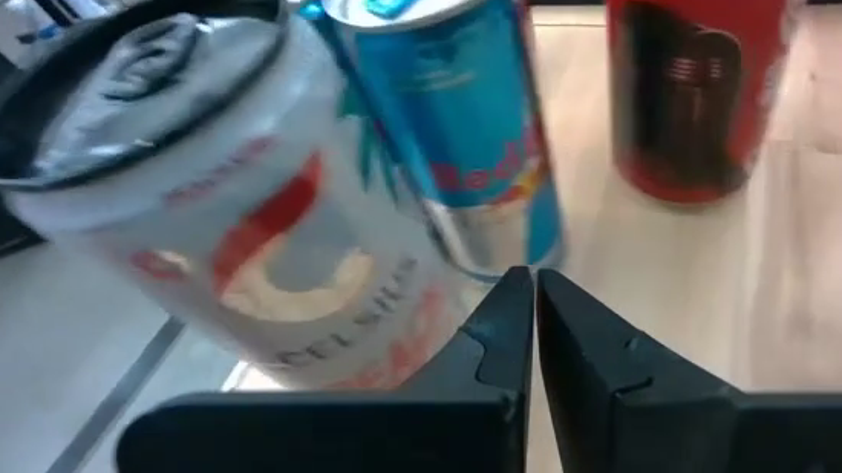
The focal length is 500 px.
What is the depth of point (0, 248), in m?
1.72
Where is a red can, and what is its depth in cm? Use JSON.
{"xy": [691, 52], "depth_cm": 16.1}
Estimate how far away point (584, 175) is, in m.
0.25
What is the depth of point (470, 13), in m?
0.12
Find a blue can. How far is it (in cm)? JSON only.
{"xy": [446, 91], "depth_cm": 13.0}
